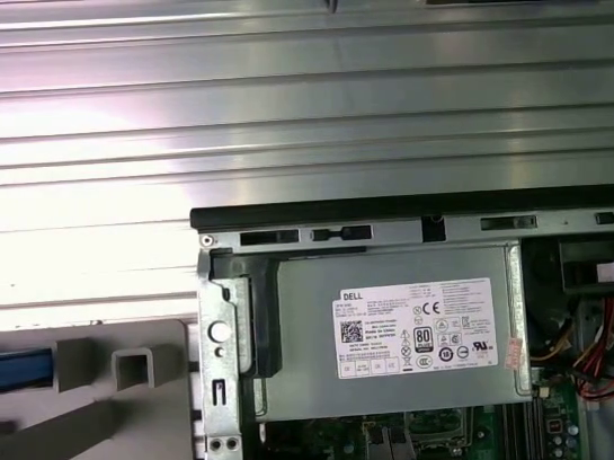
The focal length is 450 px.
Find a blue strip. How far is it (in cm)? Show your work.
Location: (23, 365)
Endpoints: (24, 352), (28, 386)
Apparent size = √((28 - 24)² + (386 - 352)²) = 34 px
Actual size ≈ 2.4 cm
Depth = focal length · actual size / apparent size = 450 · 2.4 / 34 = 31.8 cm
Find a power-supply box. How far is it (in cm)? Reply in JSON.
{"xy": [394, 339], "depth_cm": 21.4}
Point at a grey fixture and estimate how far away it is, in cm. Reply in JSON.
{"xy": [114, 373], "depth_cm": 32.1}
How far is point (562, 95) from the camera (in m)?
0.388
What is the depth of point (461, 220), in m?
0.208
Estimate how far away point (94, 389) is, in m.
0.358
